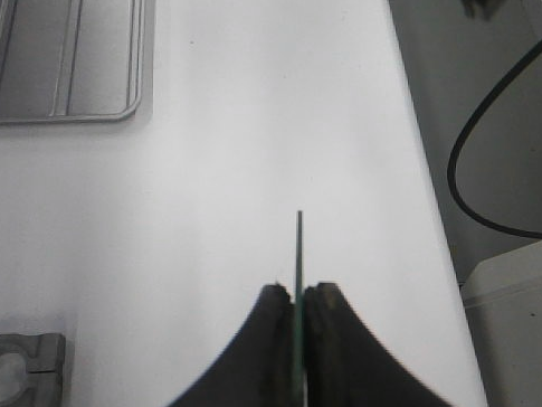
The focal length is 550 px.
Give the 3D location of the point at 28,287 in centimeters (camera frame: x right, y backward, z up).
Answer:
(-13.0, -30.5, -4.5)

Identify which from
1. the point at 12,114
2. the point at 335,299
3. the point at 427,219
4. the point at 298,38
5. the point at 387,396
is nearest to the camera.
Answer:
the point at 387,396

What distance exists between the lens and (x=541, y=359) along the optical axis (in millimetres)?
656

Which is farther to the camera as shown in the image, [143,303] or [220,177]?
[220,177]

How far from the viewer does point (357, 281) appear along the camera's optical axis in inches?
12.22

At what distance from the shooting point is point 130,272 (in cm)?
31.0

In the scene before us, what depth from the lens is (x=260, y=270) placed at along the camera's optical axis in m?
0.312

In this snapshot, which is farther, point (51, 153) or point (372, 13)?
point (372, 13)

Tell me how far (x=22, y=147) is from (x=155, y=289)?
12.6cm

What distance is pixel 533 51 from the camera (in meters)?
0.356

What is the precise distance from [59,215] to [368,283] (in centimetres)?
18.2

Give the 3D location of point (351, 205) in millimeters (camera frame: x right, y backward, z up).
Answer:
(49, -332, -1)

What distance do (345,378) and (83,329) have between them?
24.7 cm

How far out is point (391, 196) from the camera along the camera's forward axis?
1.100 ft

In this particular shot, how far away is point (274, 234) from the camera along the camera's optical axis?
12.69 inches

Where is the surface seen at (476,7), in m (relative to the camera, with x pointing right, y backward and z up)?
(0.086, -0.225, 0.082)

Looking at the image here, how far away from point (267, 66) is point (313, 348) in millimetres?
305

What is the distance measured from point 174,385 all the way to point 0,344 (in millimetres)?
88

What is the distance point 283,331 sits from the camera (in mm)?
101

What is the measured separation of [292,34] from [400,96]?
9.1cm

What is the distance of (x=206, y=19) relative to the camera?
39.6 cm

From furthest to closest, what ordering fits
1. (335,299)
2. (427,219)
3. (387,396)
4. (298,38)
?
(298,38) > (427,219) > (335,299) > (387,396)

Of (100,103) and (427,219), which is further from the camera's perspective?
(100,103)
